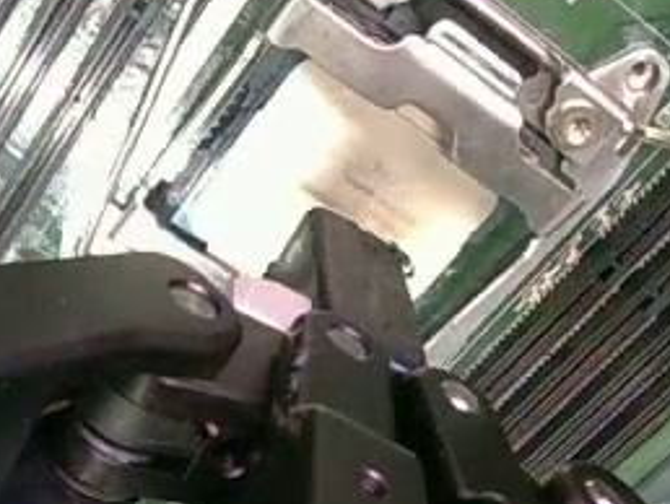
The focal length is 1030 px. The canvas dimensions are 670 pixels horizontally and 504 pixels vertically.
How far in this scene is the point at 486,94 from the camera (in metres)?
0.165

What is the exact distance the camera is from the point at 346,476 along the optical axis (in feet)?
0.295

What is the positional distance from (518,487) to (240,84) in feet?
0.304

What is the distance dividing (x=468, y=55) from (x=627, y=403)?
0.279ft

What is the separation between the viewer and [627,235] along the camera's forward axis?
0.191 m

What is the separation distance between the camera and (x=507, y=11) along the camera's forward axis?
175mm

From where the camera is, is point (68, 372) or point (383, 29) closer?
point (68, 372)

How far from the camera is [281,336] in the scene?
5.00 inches

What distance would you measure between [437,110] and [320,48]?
0.021m

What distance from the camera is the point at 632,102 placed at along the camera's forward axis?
18.2 cm

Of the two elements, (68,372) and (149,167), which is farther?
(149,167)

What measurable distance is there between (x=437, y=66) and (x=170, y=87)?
0.047 m

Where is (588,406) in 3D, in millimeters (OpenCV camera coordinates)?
(51, 31, 209)

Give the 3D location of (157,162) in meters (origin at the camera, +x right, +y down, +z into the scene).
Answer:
(-0.032, -0.016, 0.184)

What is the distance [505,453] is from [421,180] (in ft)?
0.228

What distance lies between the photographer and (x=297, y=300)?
0.139 m

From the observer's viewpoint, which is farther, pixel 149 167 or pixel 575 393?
pixel 575 393

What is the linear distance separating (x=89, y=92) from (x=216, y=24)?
25 millimetres

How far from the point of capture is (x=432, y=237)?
0.605 feet

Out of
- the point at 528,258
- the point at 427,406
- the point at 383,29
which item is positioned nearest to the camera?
the point at 427,406

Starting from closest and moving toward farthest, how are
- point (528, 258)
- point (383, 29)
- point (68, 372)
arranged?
point (68, 372) → point (383, 29) → point (528, 258)

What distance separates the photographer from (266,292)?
137 mm

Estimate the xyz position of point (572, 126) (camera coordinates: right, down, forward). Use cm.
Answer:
(4.0, -2.1, 18.0)
